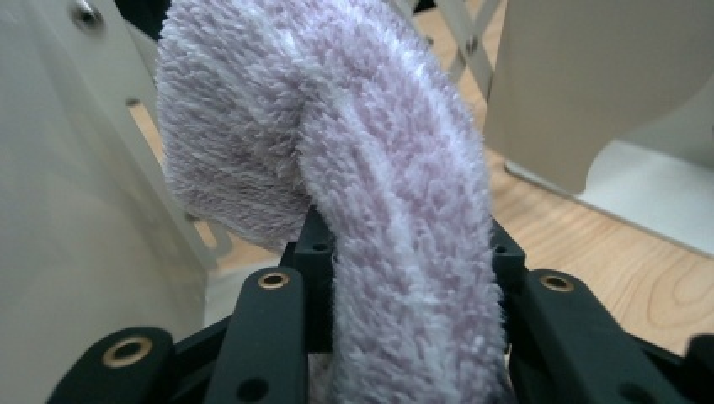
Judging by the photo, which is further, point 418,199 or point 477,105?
point 477,105

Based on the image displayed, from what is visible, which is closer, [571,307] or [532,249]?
[571,307]

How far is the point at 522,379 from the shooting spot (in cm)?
6.5

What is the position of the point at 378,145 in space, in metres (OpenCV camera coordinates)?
(0.004, -0.012, 0.077)

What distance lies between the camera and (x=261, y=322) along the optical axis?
0.061m

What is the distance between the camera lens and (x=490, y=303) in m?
0.070

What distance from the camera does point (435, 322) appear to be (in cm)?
6.4

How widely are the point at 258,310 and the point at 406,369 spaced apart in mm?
27

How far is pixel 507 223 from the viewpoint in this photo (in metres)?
0.236

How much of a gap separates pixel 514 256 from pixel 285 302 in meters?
0.047

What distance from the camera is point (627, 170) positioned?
26.1 centimetres

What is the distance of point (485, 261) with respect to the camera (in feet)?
0.242

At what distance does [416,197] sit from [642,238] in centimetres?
21.6

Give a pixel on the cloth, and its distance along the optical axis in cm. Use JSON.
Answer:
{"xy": [371, 169], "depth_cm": 7.6}

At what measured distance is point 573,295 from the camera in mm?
68

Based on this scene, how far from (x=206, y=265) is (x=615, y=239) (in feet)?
0.815

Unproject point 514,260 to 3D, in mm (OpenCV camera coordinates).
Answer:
(33, 12, 76)

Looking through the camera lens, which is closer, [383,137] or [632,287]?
[383,137]
